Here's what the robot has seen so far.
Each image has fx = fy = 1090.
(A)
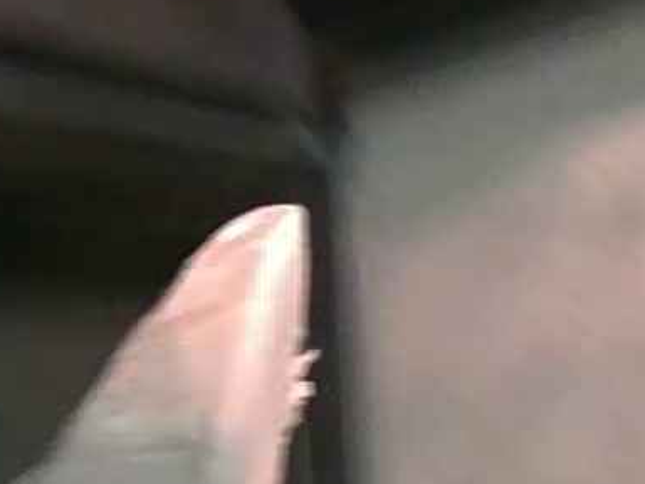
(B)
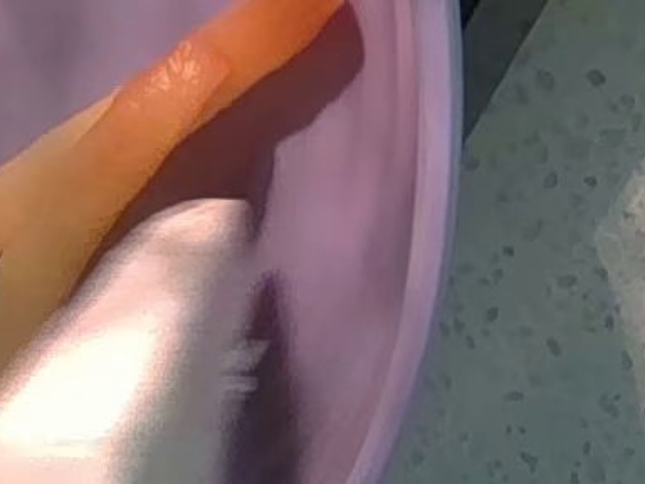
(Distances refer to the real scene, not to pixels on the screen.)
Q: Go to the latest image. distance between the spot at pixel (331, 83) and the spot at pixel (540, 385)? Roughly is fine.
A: 102 mm
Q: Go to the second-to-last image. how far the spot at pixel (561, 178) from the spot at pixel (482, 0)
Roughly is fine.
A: 60 mm
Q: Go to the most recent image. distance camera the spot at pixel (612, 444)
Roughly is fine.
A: 204 mm
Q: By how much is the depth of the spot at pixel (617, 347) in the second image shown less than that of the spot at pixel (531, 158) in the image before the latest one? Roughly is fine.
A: 137 mm
